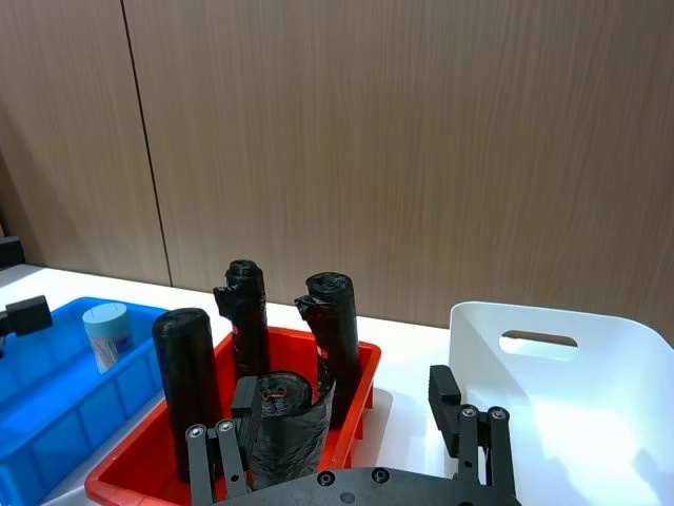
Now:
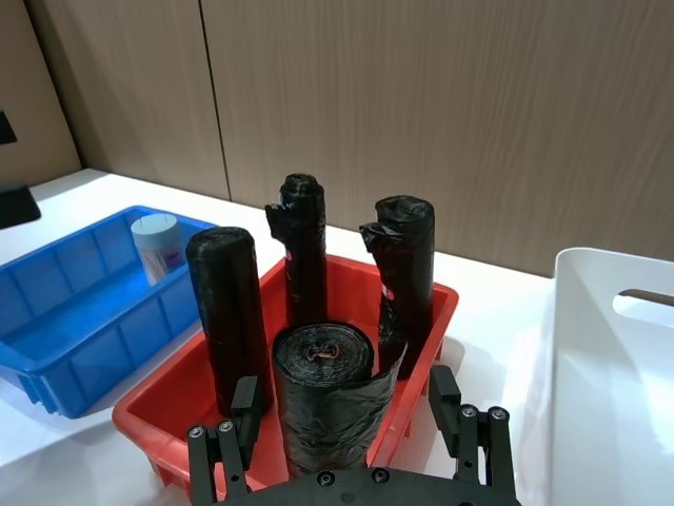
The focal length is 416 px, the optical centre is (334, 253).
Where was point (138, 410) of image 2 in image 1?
[110, 478]
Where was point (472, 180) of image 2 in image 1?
[385, 254]
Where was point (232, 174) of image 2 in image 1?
[173, 262]
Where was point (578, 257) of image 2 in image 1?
[468, 309]
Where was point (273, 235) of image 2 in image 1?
[221, 313]
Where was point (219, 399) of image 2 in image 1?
[179, 463]
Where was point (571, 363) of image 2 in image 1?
[477, 397]
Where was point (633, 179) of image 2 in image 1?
[504, 246]
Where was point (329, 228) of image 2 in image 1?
[268, 304]
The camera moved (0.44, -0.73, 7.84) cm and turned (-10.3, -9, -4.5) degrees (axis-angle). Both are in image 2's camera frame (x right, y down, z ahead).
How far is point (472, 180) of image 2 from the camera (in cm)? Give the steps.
Same point in image 1: (385, 254)
Lens distortion: small
With the camera's turn undone = (385, 254) rotated by (10.3, 9, 4.5) degrees = (457, 184)
Disparity in x = 457 - 472 = -15 px
Pixels from centre = 457 - 334 = 123 px
Depth = (focal length · move right - pixels from centre · move ahead) / disparity = (416 · 0.44 - 123 · 7.84) / (-15) = (183.04 - 964.32) / (-15) = -781.28 / (-15) = 52.1 cm
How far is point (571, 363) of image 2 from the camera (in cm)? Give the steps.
Same point in image 1: (477, 397)
Lens distortion: small
With the camera's turn undone = (477, 397) rotated by (10.3, 9, 4.5) degrees = (536, 337)
Disparity in x = 536 - 571 = -35 px
Pixels from centre = 536 - 334 = 202 px
Depth = (focal length · move right - pixels from centre · move ahead) / disparity = (416 · 0.44 - 202 · 7.84) / (-35) = (183.04 - 1583.68) / (-35) = -1400.64 / (-35) = 40.0 cm
